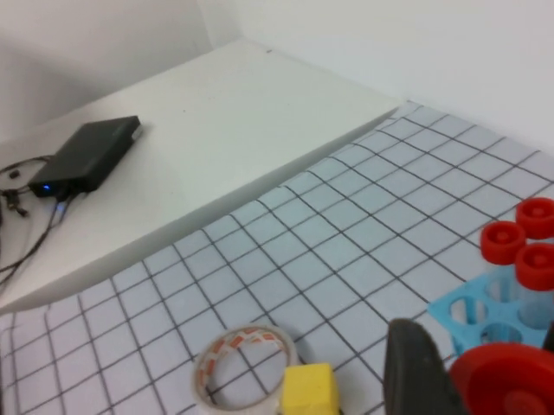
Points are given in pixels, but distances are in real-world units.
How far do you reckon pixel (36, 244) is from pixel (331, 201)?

41.2cm

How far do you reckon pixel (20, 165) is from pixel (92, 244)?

40.2cm

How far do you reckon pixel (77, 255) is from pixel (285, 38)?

60.9cm

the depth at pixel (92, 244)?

69.3cm

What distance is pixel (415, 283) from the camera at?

47.9cm

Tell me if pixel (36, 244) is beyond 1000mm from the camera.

no

